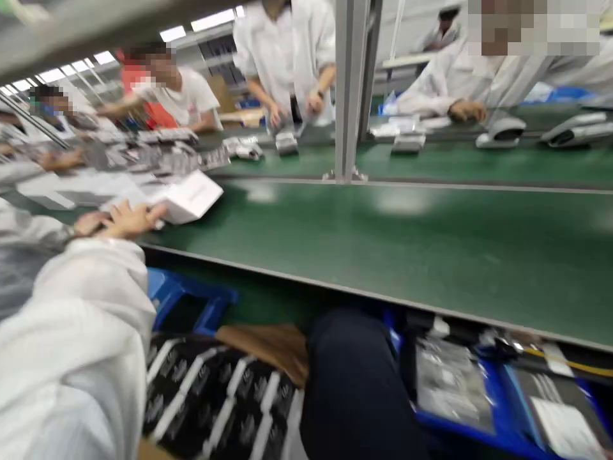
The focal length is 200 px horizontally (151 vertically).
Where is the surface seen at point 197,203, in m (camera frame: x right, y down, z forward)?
(-0.241, -0.078, 0.413)

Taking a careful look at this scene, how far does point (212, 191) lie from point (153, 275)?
468 millimetres

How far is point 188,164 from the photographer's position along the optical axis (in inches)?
23.55

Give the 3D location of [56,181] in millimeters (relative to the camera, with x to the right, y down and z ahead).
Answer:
(-901, -231, 611)

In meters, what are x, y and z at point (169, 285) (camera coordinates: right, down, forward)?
(-0.478, 0.257, 0.648)

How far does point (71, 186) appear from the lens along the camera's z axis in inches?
22.20

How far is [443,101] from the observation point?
2.729ft

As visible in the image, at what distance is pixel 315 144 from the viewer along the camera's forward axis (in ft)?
3.56

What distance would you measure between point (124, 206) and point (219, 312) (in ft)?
2.33

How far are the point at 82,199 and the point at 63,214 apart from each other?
164 mm

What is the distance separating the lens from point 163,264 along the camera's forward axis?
2.141 feet

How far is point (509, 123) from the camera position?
550mm

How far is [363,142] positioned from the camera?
28.62 inches

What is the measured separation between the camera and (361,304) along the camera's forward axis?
37.3 centimetres

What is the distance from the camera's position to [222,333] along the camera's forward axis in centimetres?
64.6
